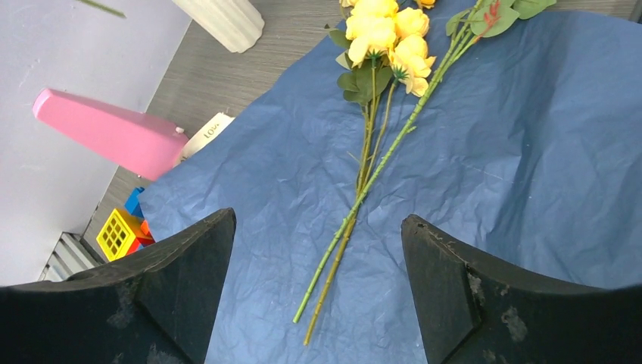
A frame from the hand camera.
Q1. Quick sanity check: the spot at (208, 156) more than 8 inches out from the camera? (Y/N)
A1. Y

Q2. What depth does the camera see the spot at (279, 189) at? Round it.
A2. about 17 inches

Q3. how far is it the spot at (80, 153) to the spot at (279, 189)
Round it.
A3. about 20 inches

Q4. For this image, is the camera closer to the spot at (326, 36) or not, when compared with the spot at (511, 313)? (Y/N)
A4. N

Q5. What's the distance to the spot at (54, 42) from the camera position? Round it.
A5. about 23 inches

